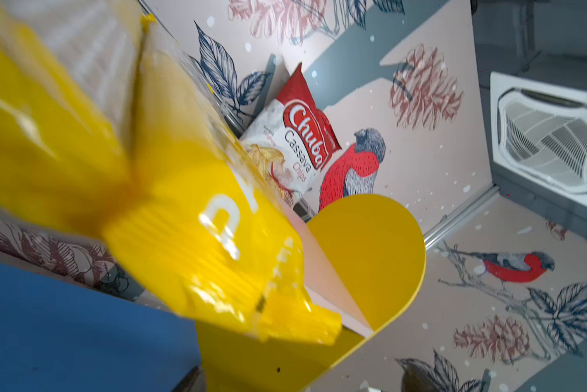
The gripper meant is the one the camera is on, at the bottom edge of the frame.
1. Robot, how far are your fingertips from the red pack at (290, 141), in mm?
About 394 mm
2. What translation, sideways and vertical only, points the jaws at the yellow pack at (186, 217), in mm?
Left: 28 mm and up: 62 mm
